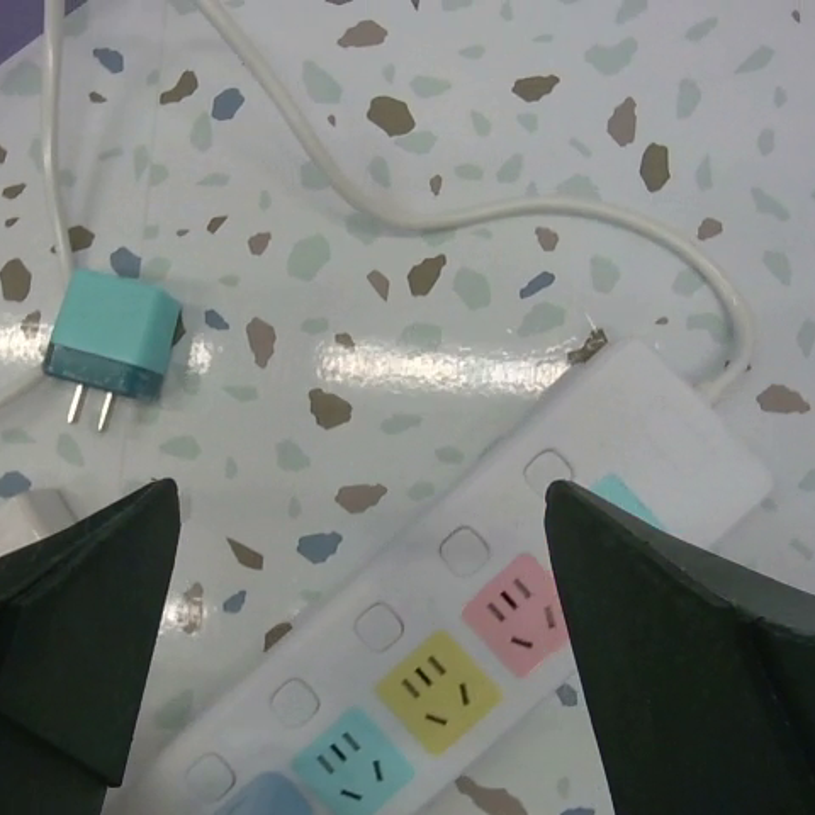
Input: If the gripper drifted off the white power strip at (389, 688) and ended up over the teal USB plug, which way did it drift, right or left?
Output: left
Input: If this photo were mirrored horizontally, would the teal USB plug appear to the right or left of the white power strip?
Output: right
